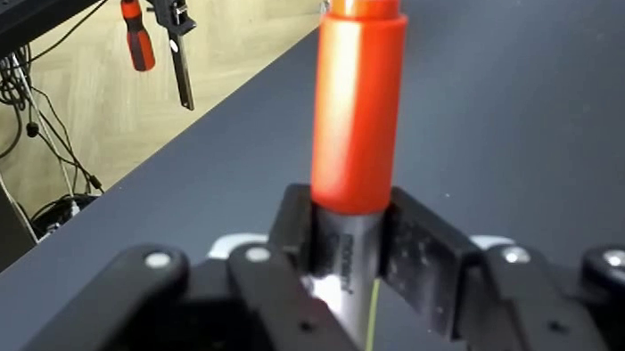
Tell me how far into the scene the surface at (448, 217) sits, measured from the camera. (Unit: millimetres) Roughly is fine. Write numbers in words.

four hundred fifty-six millimetres

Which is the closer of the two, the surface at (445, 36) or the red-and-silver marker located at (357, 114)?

the red-and-silver marker located at (357, 114)

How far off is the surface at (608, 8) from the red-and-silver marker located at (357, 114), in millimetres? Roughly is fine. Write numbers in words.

five hundred thirty-three millimetres

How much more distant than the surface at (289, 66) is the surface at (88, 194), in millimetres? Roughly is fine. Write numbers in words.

eight hundred forty-four millimetres

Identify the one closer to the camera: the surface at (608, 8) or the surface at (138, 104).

the surface at (608, 8)

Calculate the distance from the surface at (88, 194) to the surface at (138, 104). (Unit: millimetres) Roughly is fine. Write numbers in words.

three hundred ten millimetres

